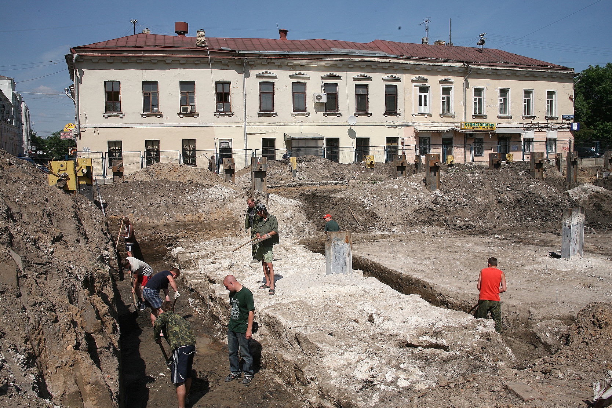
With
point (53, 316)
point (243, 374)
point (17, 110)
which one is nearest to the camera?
point (53, 316)

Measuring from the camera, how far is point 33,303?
3889 millimetres

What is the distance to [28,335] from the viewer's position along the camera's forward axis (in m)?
3.60

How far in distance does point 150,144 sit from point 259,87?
306 inches

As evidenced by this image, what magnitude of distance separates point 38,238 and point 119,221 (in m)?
9.31

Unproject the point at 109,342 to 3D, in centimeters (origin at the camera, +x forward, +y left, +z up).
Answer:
(488, 228, -160)

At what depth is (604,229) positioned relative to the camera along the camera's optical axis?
15.5 metres

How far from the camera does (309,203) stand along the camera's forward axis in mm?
16406

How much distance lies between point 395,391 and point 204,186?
13118 millimetres

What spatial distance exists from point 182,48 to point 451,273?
22.5 m

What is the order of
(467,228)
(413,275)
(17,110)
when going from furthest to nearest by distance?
(17,110), (467,228), (413,275)

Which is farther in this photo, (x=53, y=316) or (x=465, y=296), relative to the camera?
(x=465, y=296)

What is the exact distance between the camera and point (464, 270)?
945cm

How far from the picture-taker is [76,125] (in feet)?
80.3

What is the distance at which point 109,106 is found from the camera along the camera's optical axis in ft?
82.2

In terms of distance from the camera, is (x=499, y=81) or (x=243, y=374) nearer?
(x=243, y=374)

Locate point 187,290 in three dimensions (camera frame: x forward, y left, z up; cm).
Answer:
(977, 275, -202)

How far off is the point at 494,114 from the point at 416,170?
1417 cm

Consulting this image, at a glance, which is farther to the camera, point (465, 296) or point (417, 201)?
point (417, 201)

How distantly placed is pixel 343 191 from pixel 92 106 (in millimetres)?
16468

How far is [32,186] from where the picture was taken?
808 cm

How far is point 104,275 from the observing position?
6348mm

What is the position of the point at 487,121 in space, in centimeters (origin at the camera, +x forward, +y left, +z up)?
(3162, -1363, 620)
